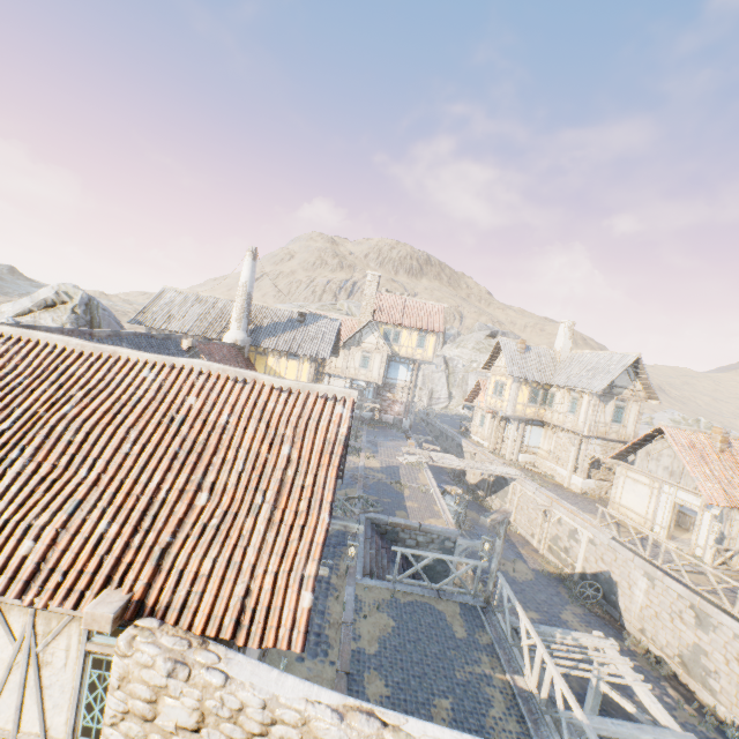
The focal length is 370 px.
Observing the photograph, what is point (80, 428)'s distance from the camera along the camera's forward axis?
640cm

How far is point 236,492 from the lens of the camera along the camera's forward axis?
6.02m

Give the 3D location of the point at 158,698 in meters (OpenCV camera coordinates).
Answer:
(-2.44, 3.81, 4.28)

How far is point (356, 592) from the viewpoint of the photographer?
1067 cm

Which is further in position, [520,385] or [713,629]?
[520,385]

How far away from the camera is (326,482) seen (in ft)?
20.8

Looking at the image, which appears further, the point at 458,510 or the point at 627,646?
the point at 458,510

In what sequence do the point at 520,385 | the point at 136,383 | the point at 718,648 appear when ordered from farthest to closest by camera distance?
the point at 520,385 → the point at 718,648 → the point at 136,383

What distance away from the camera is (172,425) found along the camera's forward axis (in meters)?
6.69

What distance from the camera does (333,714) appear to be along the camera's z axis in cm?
407

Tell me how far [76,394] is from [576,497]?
26972 mm

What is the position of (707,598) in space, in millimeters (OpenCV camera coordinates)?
(12911, 8762, 14125)

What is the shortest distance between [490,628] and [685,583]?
10792 millimetres

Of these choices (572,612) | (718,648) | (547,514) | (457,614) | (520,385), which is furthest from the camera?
(520,385)

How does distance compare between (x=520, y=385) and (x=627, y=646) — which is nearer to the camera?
(x=627, y=646)

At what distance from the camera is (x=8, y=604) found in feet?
15.9

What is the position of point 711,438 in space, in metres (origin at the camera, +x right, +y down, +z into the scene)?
(18.14, 3.64, 19.58)

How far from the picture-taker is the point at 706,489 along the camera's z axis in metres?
17.2

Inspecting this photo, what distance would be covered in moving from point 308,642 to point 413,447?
20.8 m

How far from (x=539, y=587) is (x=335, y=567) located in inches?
512

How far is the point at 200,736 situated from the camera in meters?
4.21

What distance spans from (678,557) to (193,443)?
73.1 ft

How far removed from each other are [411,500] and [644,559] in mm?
10597
